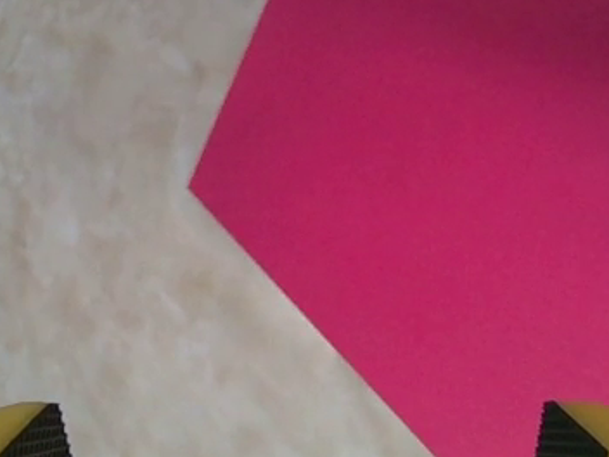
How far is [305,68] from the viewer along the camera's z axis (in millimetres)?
231

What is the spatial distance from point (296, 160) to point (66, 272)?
0.546 ft

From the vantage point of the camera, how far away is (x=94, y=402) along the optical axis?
0.329 meters

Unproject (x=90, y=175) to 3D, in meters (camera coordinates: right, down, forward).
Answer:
(-0.103, -0.026, 0.328)

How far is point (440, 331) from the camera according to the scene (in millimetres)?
199

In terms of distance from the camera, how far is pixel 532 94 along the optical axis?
0.177m

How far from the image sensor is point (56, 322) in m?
0.353

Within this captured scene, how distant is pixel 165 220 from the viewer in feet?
0.944

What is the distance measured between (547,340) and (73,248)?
242mm

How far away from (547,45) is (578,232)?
1.92 inches

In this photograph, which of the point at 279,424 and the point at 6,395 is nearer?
the point at 279,424

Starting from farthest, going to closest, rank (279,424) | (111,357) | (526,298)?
(111,357), (279,424), (526,298)

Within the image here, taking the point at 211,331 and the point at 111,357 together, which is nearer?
the point at 211,331

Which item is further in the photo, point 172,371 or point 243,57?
point 172,371

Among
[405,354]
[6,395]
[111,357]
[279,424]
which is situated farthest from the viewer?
[6,395]

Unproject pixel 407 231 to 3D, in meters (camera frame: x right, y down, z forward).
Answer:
(0.031, 0.001, 0.205)

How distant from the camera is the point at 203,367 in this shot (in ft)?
0.894

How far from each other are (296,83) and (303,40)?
15 millimetres

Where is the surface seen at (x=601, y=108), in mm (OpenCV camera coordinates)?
(73, -30, 165)

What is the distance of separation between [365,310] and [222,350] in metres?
0.072

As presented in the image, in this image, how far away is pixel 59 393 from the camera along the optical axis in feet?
1.151

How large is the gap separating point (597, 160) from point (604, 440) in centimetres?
10.5

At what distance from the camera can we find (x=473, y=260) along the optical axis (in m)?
0.191
